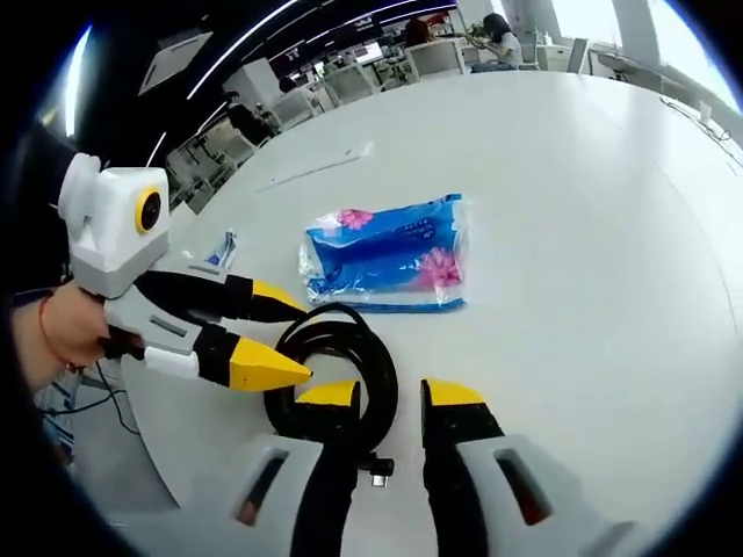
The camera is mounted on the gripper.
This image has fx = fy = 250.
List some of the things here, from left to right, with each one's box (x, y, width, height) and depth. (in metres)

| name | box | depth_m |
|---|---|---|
| small blue packet | [204, 230, 33, 39] | 0.361 |
| white office chair | [207, 118, 51, 48] | 3.866 |
| white office chair | [269, 88, 48, 43] | 2.279 |
| clear plastic wrapper | [300, 194, 168, 118] | 0.179 |
| white office chair | [323, 64, 59, 42] | 1.850 |

